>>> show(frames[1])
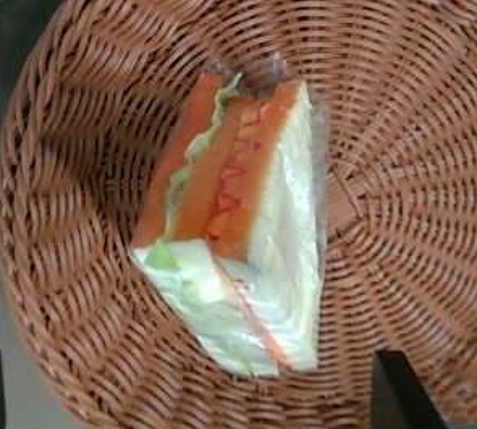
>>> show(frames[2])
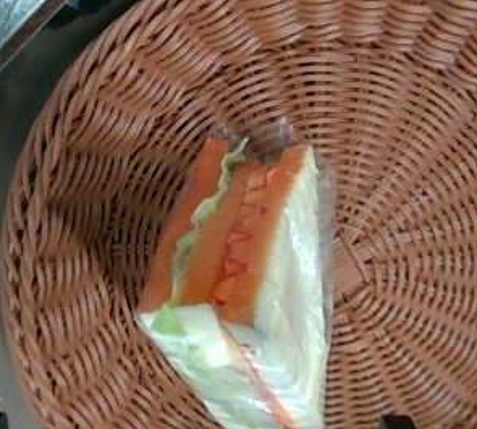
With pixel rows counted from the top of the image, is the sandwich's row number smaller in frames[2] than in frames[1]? no
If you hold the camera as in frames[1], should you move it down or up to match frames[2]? up
